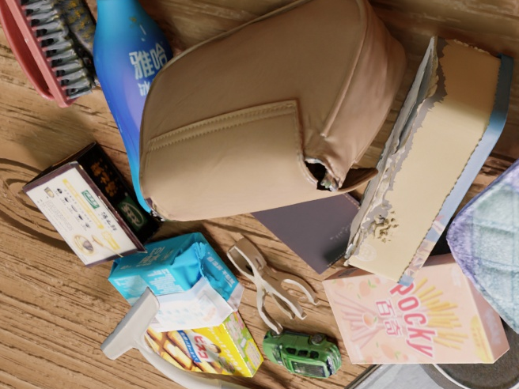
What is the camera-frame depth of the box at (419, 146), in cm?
50.4
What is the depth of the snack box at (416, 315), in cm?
60.4
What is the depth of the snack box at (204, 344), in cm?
84.7
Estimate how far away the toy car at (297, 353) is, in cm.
77.1
